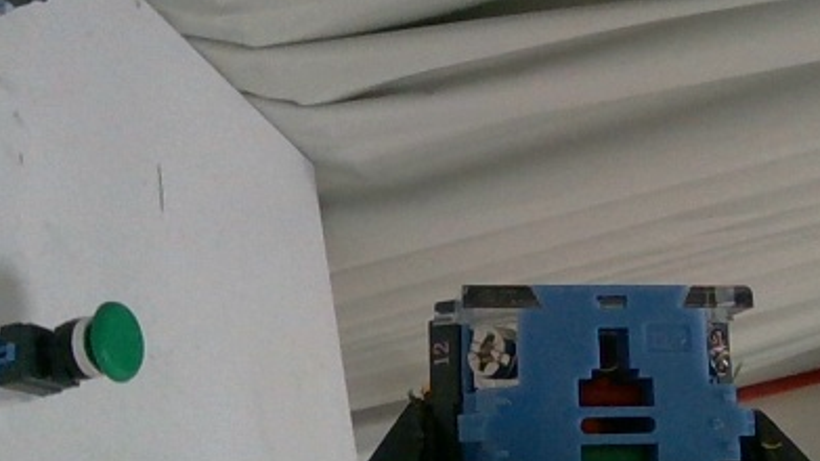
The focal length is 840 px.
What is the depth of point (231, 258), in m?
0.686
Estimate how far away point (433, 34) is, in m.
0.707
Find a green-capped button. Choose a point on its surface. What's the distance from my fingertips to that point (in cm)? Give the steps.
Where the fingertips would meet: pixel (574, 405), depth ≈ 10.2 cm
Green-capped button: pixel (114, 334), depth ≈ 38.4 cm
Forward = object depth - fingertip depth = 38.4 - 10.2 = 28.2 cm
Right of the fingertips ≈ -18.7 cm
Down from the fingertips ≈ 2.7 cm
Distance = sqrt(forward^2 + right^2 + down^2) = sqrt(28.2^2 + (-18.7)^2 + 2.7^2) = 33.9 cm
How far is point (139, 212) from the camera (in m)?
0.565
